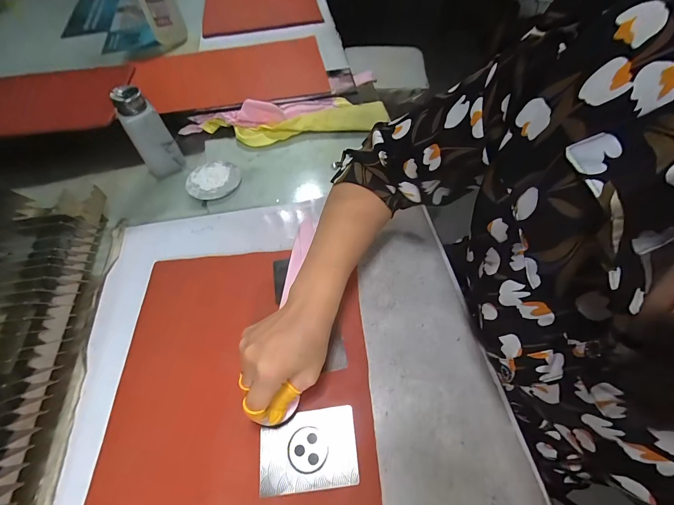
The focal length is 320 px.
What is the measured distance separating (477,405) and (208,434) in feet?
0.889

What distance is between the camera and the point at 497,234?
258 mm

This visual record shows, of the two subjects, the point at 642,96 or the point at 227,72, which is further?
the point at 227,72

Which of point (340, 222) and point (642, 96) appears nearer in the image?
point (642, 96)

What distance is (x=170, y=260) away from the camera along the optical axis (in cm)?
43.2

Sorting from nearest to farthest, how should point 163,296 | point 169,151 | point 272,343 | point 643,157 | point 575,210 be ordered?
point 643,157 < point 575,210 < point 272,343 < point 163,296 < point 169,151

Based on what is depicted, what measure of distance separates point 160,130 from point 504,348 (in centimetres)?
52.2

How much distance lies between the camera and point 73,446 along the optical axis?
31.5cm

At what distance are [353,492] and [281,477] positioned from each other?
6.5 cm

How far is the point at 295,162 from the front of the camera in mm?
562

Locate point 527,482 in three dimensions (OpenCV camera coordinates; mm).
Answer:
(169, 204, 288)

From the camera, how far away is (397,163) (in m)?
0.322

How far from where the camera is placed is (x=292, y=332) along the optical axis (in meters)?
0.276

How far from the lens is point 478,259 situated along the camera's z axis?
294 mm

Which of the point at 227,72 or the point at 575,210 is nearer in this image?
the point at 575,210

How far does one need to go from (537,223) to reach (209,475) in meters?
0.356

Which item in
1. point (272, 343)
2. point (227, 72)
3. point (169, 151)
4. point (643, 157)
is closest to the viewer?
point (643, 157)

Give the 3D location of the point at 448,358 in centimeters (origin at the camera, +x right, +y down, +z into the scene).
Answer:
(12.0, 11.5, 35.1)

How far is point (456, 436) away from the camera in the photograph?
0.310m

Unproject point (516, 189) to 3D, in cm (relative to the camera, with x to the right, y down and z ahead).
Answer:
(12.8, -4.5, 23.1)

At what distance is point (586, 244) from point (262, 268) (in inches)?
13.02

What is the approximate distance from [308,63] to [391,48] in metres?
0.796

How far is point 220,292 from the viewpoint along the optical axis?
39.4 cm
